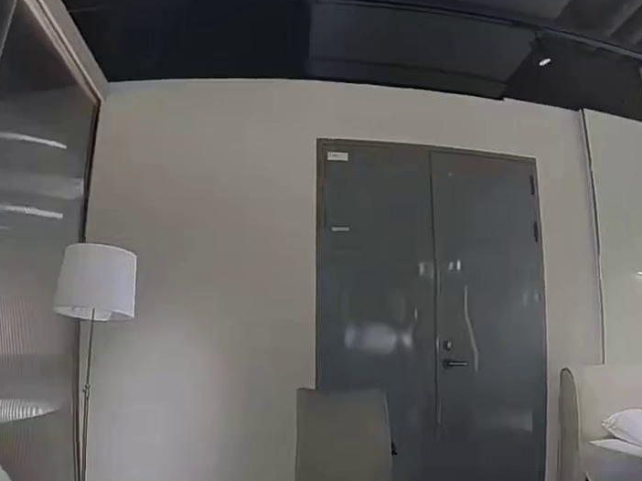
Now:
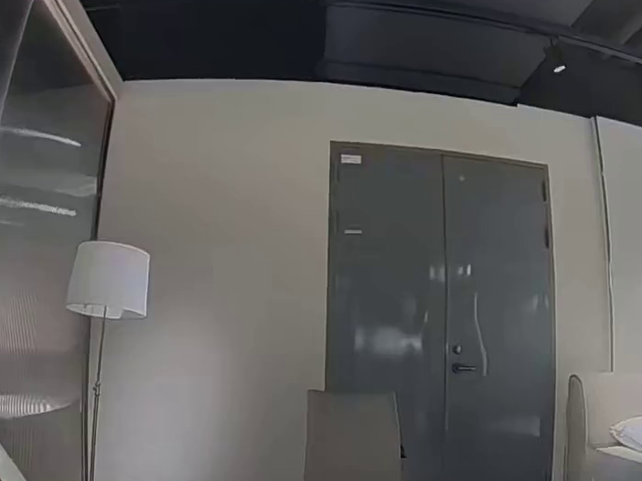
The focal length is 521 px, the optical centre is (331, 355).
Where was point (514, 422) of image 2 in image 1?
[506, 417]
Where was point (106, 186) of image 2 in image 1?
[93, 187]
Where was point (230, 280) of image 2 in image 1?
[219, 279]
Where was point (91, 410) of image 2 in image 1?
[82, 412]
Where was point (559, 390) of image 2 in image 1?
[550, 384]
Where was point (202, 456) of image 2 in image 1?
[193, 457]
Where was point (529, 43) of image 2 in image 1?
[514, 37]
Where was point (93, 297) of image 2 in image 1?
[81, 300]
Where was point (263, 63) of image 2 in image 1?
[249, 62]
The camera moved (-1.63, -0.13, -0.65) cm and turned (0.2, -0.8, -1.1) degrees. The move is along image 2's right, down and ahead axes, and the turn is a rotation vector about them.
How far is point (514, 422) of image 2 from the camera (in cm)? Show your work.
Match in image 1: (506, 417)
Lens distortion: too large to triangulate
Depth by eye: about 307.8 cm
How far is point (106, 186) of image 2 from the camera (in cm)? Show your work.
Match in image 1: (93, 187)
Lens distortion: too large to triangulate
Depth by eye: about 287.0 cm
